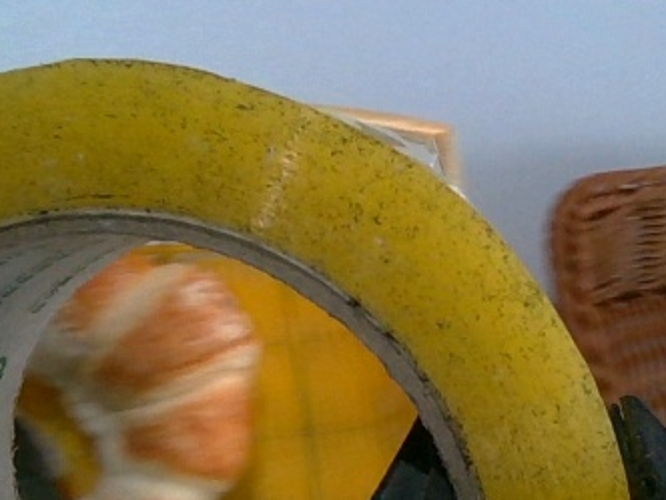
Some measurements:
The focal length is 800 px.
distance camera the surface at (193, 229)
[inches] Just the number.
3.2
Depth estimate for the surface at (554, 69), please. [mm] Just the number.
416
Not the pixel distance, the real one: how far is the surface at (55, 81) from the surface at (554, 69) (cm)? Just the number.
37.3
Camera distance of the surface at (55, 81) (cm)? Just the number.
8.2
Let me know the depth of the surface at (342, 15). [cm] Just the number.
39.8
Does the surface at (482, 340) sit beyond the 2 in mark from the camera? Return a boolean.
True
